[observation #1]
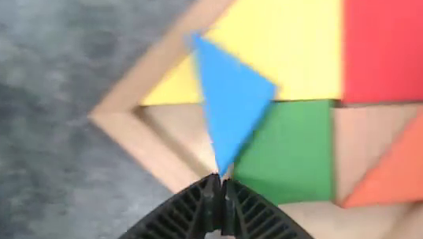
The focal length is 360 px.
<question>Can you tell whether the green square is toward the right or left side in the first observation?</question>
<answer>right</answer>
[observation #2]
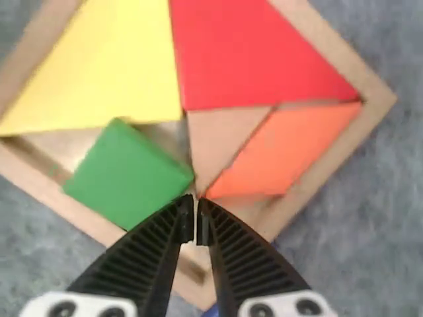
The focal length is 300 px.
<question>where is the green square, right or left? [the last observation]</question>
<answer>left</answer>
